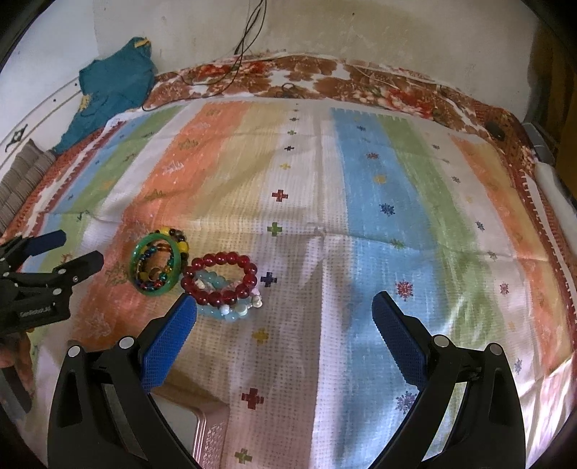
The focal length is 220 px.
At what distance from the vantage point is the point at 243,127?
39.2cm

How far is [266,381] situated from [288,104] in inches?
21.26

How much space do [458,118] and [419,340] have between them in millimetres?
773

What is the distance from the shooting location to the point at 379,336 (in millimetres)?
179

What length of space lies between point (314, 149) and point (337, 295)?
0.242m

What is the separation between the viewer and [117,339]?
16.5cm

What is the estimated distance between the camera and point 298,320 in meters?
0.189

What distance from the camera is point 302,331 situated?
182mm

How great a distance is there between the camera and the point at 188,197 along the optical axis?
0.280 meters

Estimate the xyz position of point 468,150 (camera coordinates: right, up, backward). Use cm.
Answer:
(47.2, 22.2, -40.5)

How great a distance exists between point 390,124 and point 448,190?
0.227 meters

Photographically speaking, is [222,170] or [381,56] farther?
[381,56]

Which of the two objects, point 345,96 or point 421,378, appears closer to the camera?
point 421,378

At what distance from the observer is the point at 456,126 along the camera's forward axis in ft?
1.559

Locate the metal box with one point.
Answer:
(202,429)

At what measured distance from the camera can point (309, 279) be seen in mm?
212

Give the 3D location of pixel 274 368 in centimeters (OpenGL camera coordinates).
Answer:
(-1.1, -11.1, -16.2)

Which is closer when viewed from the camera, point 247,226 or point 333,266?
point 333,266
